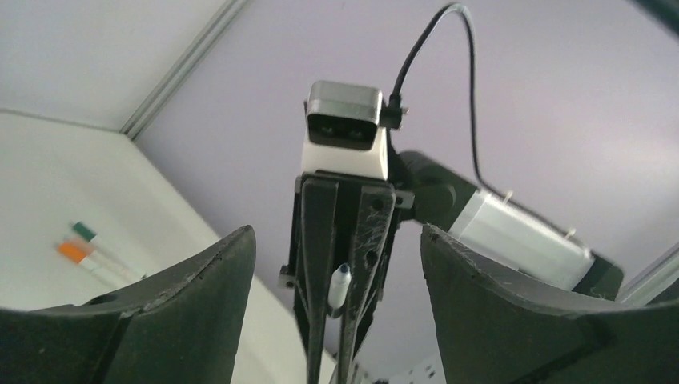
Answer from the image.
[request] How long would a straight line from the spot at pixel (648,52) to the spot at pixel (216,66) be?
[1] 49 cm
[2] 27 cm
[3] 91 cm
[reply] 3
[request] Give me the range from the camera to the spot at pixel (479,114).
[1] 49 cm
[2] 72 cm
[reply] 2
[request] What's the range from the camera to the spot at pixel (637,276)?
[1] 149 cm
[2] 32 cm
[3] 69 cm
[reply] 3
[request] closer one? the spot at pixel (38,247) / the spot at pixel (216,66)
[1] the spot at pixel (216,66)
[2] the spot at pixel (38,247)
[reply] 2
